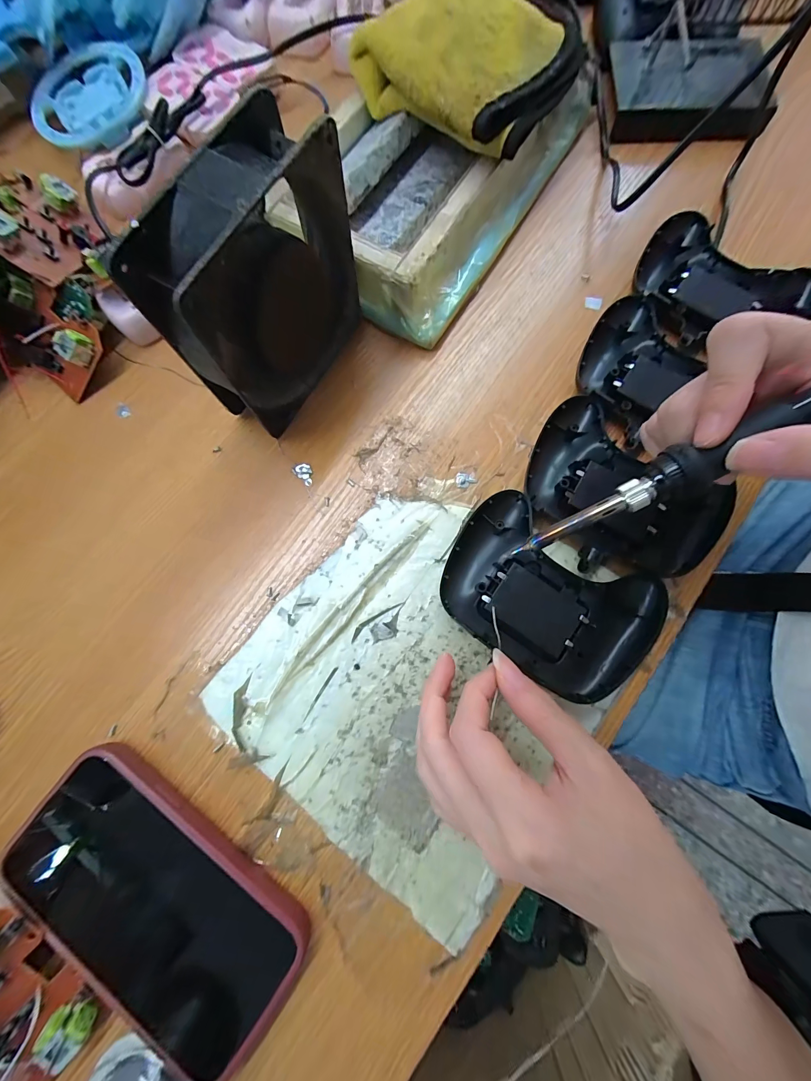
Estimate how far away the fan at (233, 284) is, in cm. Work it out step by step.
Edge pixels: (332, 119), (150, 324)
True size ≈ 16.2 cm
Size in pixels = √((332 - 150)² + (324 - 119)²) = 274 px
Focal length ≈ 350 px
Distance from the camera = focal length · true size / size in pixels = 350 · 16.2 / 274 = 20.7 cm
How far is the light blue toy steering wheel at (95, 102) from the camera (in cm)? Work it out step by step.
Edge pixels: (32, 95), (146, 95)
True size ≈ 10.0 cm
Size in pixels = 146 - 32 = 114 px
Distance from the camera = focal length · true size / size in pixels = 350 · 10.0 / 114 = 30.7 cm
